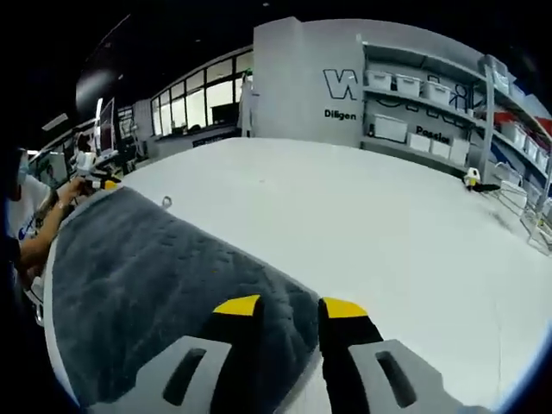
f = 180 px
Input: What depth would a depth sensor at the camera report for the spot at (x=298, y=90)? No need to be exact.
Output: It's roughly 221 cm from the lens.
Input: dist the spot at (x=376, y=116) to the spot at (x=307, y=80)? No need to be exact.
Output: Roughly 117 cm.
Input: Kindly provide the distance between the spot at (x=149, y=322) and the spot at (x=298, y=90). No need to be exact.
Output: 286 cm
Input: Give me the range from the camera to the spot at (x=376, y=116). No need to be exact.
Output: I'd say 163 cm.
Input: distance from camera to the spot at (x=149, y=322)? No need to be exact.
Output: Maybe 11 cm.
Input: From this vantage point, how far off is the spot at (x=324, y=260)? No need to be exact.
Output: The camera is 20 cm from the spot at (x=324, y=260).
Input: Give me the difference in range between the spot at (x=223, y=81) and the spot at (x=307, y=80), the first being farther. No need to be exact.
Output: 111 cm.
